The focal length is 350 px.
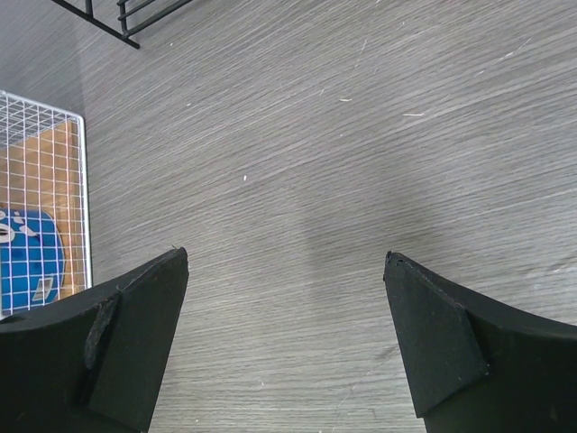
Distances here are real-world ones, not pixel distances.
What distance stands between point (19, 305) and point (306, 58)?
33.8 centimetres

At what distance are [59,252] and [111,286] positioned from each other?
1.059ft

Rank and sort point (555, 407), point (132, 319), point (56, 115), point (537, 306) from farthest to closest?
point (56, 115), point (537, 306), point (132, 319), point (555, 407)

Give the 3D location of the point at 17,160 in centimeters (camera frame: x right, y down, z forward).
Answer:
(-32.1, -6.6, 41.1)

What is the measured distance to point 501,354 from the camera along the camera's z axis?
0.216ft

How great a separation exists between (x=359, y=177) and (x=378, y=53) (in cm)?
8.4

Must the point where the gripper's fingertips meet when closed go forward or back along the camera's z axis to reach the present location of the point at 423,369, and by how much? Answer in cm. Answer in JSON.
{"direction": "back", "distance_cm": 4.4}

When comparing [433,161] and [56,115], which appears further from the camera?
[56,115]

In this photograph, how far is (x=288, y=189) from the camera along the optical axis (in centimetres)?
26.1

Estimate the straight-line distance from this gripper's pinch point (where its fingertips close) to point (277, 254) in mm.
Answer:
114

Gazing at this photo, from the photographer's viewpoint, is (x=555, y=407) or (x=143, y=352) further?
(x=143, y=352)

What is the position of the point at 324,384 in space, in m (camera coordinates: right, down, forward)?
(0.024, 0.116, 0.242)

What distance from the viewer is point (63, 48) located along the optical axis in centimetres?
39.9

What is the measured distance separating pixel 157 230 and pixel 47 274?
5.26 inches

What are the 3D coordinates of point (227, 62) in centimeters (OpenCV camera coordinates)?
(-5.2, -12.7, 29.1)

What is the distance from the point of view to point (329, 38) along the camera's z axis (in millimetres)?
251

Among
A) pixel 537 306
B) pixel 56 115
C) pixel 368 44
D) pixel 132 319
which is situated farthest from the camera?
pixel 56 115

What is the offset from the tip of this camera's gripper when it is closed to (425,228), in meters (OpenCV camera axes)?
(0.087, -0.010, 0.068)

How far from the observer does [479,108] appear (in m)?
0.207

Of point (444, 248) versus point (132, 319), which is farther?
point (444, 248)

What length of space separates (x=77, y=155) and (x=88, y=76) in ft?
0.287

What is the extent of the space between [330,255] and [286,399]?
0.110 metres

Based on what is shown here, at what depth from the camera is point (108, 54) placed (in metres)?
0.362

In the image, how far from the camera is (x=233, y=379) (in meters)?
0.275

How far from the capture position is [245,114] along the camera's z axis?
0.281 metres

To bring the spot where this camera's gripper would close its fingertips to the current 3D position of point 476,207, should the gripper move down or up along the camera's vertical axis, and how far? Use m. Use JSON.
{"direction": "up", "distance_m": 0.023}

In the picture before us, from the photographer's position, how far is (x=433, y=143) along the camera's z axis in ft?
0.714
